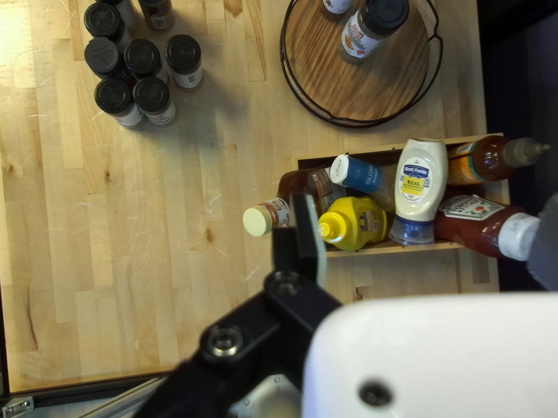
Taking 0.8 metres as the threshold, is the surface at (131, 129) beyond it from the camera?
no
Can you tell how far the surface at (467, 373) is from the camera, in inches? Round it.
approx. 3 inches
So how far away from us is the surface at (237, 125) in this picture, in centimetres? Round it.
approx. 62 centimetres
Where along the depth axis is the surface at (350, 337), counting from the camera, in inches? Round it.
approx. 3 inches
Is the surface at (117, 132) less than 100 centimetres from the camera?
yes
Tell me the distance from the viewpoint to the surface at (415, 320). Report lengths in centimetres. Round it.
approx. 9 centimetres
